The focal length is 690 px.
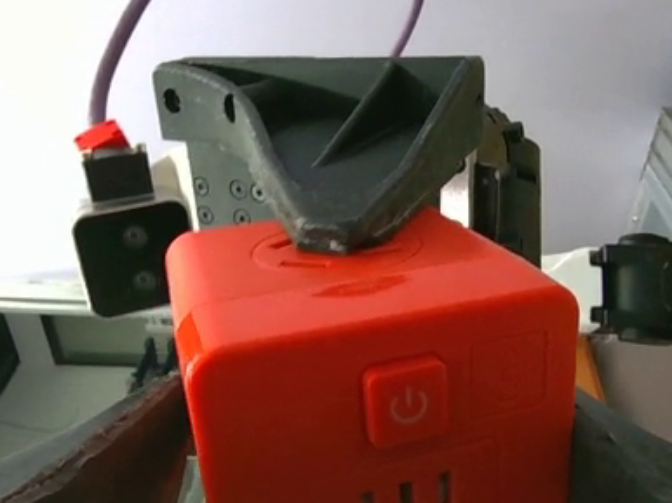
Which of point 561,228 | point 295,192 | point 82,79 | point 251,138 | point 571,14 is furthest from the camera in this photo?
point 561,228

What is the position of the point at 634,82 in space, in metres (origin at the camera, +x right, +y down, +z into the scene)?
(0.333, -0.188, 0.755)

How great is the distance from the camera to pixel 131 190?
10.27 inches

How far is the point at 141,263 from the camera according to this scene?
0.263 m

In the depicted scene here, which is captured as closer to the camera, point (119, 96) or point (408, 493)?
point (408, 493)

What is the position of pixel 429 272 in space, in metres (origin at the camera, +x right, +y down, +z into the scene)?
(0.015, 0.003, 0.111)

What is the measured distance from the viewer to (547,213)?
862 mm

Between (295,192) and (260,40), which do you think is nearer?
(295,192)

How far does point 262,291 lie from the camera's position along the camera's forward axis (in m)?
0.108

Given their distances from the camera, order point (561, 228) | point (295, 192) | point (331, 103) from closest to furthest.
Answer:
1. point (295, 192)
2. point (331, 103)
3. point (561, 228)

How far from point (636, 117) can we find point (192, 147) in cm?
68.3

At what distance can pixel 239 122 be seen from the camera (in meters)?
0.185

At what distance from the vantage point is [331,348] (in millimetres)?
94

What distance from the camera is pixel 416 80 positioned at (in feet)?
0.605

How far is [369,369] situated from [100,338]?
133.17 inches

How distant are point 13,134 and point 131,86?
0.506 ft

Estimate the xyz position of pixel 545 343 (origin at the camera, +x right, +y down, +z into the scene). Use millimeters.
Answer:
(32, 14, 103)

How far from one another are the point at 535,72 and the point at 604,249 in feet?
0.961

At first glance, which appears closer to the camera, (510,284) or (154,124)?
(510,284)

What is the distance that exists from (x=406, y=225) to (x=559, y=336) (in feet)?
0.141

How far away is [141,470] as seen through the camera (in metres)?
0.118

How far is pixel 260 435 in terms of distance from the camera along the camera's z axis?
0.311 feet

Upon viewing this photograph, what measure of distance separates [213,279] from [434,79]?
0.311 feet
